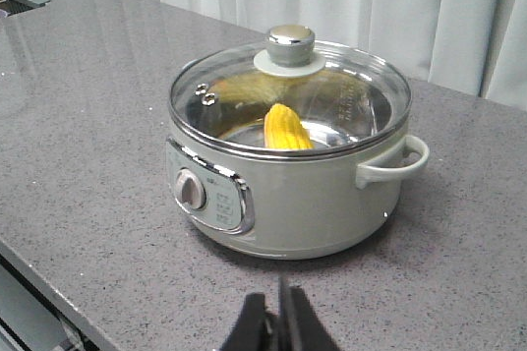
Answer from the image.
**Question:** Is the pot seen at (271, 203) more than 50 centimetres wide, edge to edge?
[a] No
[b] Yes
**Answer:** a

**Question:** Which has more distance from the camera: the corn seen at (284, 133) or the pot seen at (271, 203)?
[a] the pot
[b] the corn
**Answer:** b

